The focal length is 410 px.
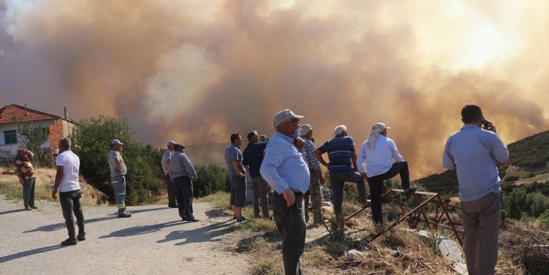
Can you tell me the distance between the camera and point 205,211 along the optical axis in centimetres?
1291

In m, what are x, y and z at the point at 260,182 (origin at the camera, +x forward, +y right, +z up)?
(8.88, -0.30, -0.96)

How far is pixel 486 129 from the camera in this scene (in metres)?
5.00

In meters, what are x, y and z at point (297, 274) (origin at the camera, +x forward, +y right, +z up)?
(4.72, 0.27, -1.56)

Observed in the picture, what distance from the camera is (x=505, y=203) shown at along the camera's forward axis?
30516mm

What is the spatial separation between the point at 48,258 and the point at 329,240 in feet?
16.6

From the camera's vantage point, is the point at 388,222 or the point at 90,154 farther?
the point at 90,154

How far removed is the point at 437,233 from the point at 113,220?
875 centimetres

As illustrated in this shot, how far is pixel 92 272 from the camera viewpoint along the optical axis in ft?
21.1

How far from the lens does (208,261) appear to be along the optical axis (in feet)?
22.1

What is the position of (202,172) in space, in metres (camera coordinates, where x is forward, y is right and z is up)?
(49.25, -8.59, -4.13)

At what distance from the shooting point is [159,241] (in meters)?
8.48

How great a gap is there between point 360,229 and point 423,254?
208 cm

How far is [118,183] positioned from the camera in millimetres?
11461

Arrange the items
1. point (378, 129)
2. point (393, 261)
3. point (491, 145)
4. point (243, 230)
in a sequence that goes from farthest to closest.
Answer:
point (243, 230) → point (378, 129) → point (393, 261) → point (491, 145)

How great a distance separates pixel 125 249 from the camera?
7980 mm

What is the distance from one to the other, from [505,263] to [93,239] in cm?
791

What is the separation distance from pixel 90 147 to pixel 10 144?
9.16 metres

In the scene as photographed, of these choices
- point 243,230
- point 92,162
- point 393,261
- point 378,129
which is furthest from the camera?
point 92,162

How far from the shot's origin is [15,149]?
4438cm

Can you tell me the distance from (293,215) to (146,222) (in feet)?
25.2

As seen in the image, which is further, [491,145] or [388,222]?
[388,222]

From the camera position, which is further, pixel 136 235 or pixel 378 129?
pixel 136 235
